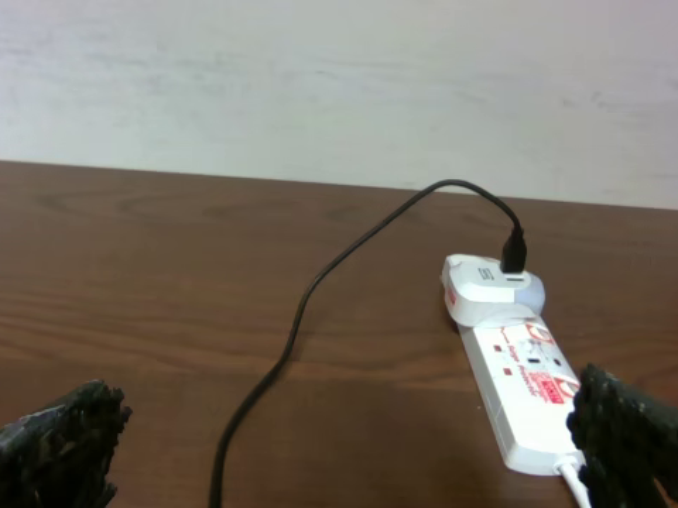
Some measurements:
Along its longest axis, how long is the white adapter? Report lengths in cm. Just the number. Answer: 15.6
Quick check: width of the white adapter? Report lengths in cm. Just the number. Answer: 6.1
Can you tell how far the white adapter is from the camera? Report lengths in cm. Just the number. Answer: 28.9
